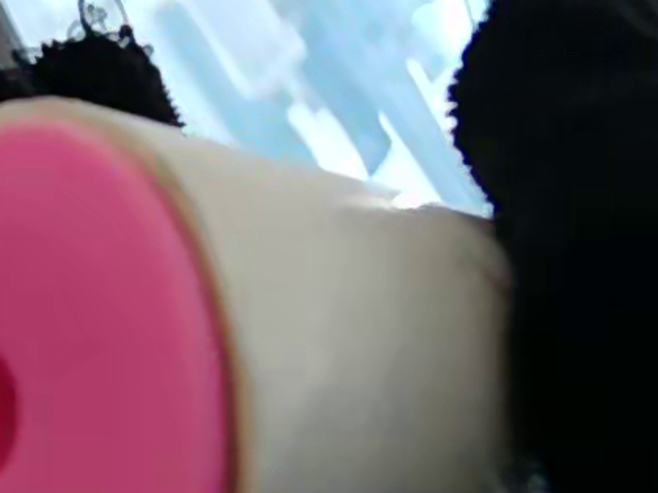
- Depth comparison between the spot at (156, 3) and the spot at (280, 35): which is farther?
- the spot at (280, 35)
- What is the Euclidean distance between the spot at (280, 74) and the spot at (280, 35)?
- 4.3 cm
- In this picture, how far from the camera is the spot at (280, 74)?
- 80.2 cm
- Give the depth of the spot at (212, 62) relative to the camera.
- 72.3 cm
